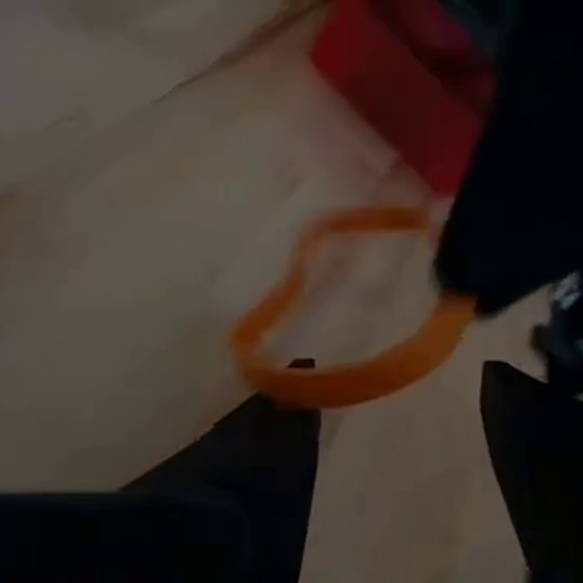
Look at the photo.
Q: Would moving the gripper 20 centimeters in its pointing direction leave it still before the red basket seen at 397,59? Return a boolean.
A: true
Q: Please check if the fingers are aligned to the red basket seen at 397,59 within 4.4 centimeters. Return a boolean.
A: false
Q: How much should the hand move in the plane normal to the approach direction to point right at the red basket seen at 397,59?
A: right 1.8 centimeters, then up 8.8 centimeters
